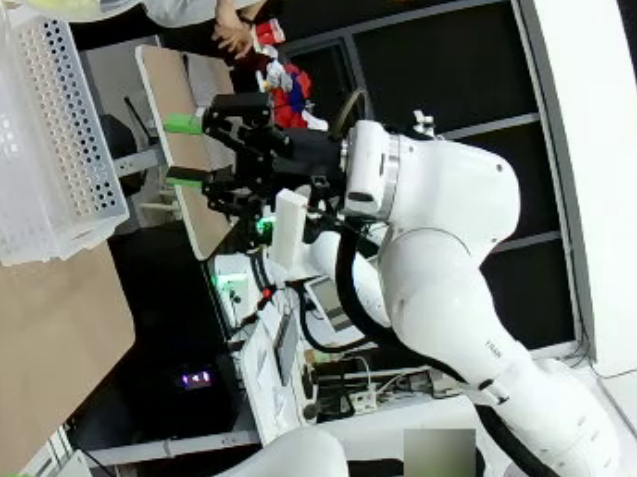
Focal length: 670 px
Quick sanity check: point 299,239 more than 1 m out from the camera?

No

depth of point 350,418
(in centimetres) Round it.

444 cm

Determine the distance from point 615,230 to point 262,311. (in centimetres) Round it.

310 cm

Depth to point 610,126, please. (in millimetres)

4102 mm

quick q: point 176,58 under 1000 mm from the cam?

No

